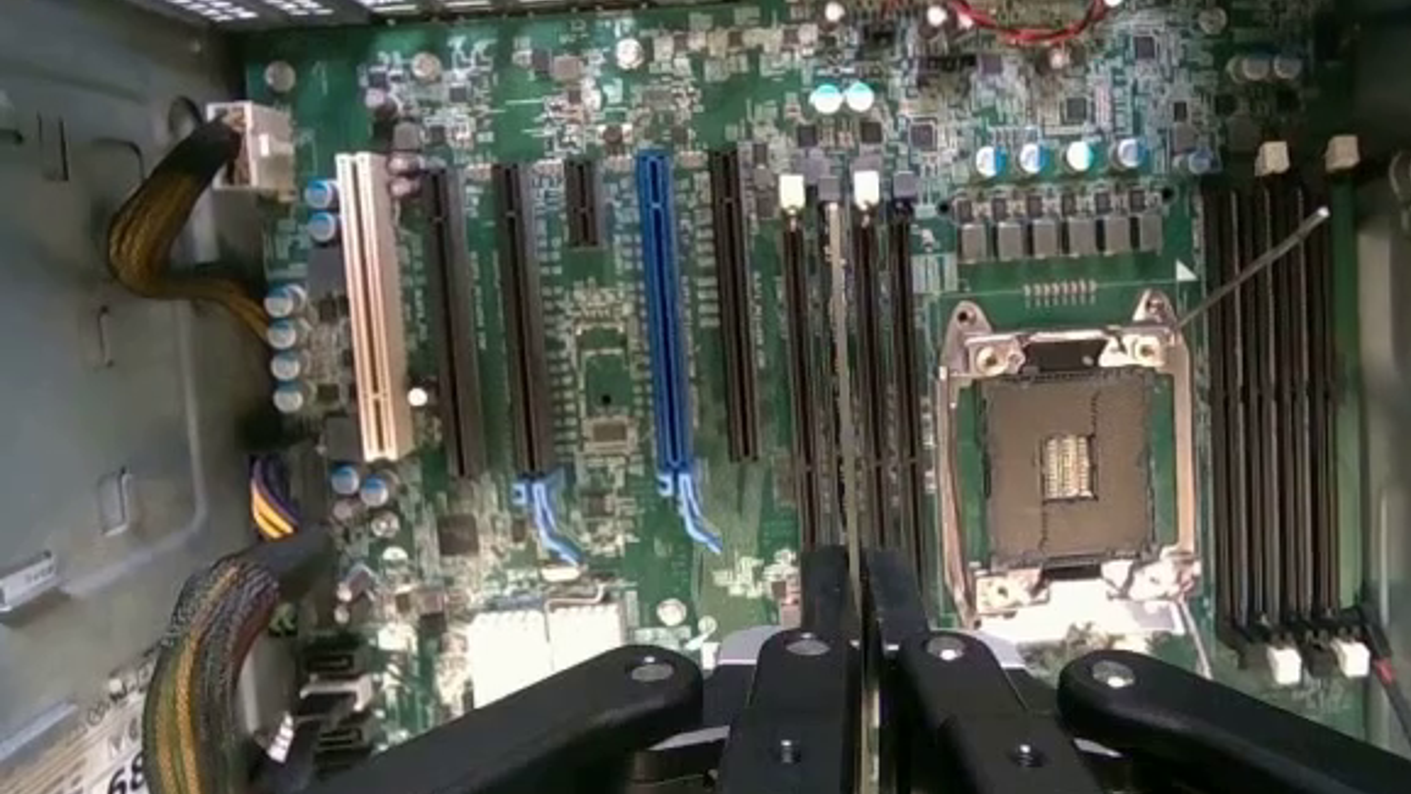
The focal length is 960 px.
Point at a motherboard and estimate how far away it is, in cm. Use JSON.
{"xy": [660, 299], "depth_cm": 27.5}
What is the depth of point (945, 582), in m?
0.289
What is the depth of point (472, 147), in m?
0.280
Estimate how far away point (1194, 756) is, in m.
0.092
